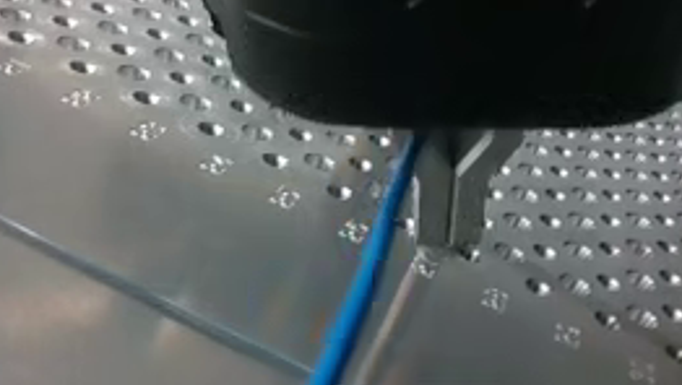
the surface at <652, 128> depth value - 14 inches
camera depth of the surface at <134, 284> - 6 inches
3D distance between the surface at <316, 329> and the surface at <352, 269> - 1 inch
